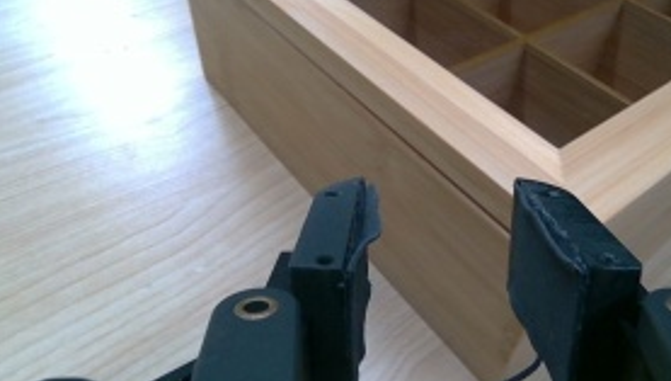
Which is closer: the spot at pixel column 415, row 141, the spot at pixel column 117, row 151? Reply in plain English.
It's the spot at pixel column 415, row 141.
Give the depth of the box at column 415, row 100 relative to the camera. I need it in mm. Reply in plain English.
157 mm or so.
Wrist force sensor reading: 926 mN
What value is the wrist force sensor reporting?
926 mN
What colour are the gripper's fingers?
Black
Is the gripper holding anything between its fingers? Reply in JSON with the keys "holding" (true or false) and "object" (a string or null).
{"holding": false, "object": null}
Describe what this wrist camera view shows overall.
The two fingers of an open gripper reach into view from the bottom of the picture. Beyond them, a box divided into compartments sits on a surface with a wood-grain pattern. Bright light reflects off the surface at the upper left.
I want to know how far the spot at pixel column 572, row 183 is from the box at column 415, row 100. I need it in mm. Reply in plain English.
About 52 mm apart.
